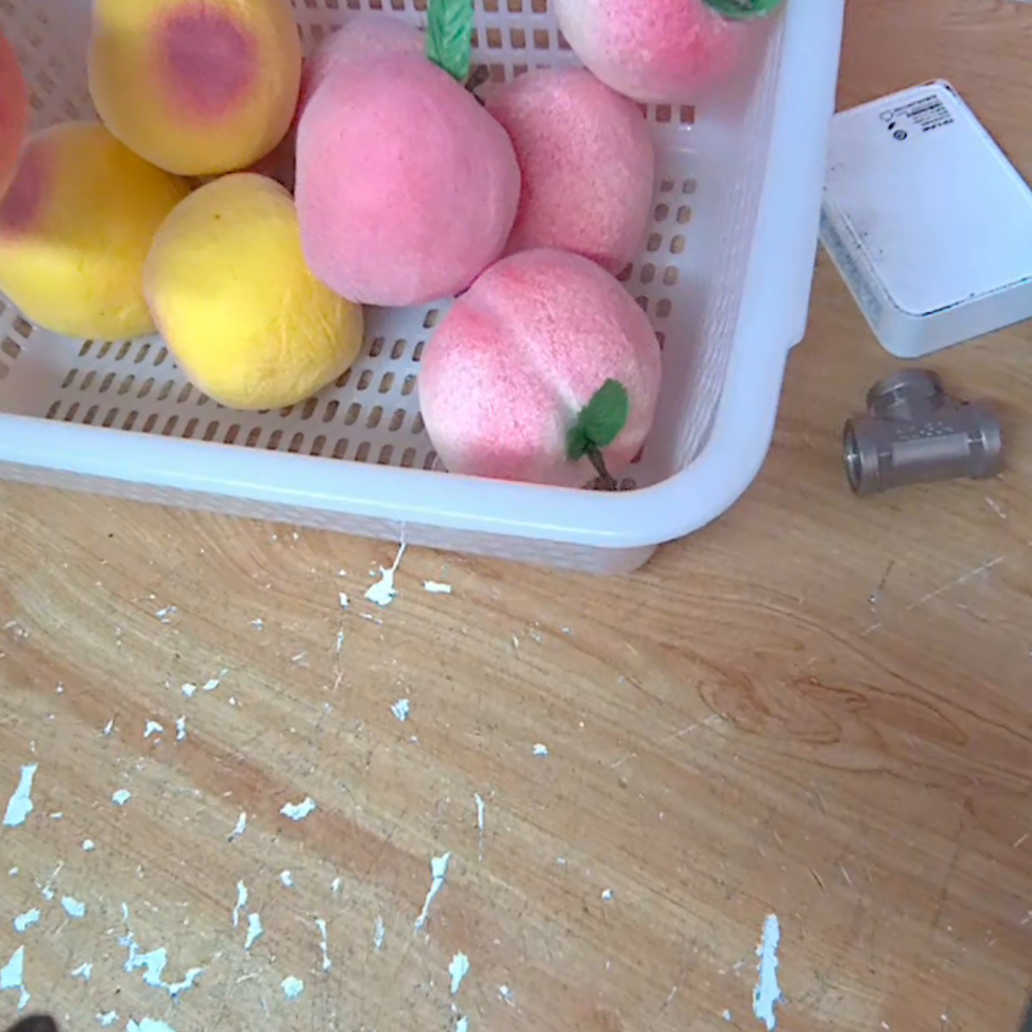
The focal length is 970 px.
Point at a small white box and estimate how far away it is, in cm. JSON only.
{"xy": [940, 236], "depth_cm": 36.4}
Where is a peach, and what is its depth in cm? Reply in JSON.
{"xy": [544, 327], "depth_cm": 30.1}
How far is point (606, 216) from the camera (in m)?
0.355
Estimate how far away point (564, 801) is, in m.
0.309
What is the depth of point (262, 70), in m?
0.347
